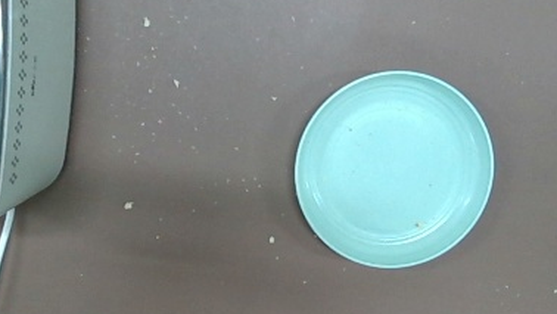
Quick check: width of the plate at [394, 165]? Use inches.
7.8 in
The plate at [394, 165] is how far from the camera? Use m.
0.581 m
